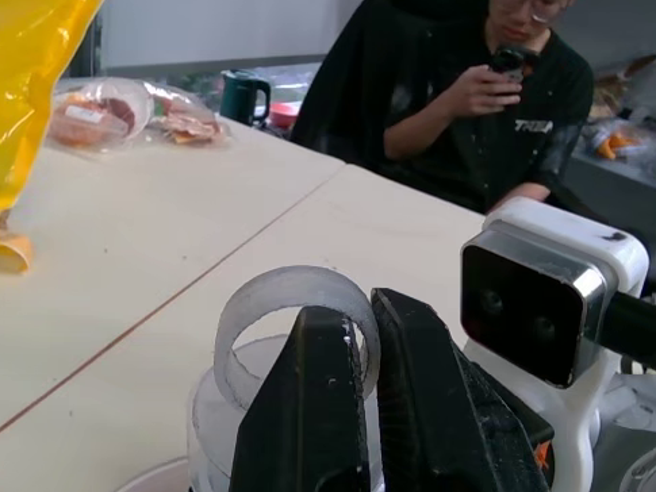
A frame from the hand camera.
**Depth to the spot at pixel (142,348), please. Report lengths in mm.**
The depth is 346 mm.

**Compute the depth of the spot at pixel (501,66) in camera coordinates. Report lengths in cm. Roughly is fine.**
Its depth is about 96 cm.

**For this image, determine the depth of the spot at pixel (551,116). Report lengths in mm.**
1120 mm from the camera.

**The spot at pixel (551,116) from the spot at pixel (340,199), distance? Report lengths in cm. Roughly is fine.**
Somewhere around 68 cm.

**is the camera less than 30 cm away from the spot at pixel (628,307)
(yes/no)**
yes

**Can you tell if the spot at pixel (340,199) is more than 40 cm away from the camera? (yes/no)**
yes

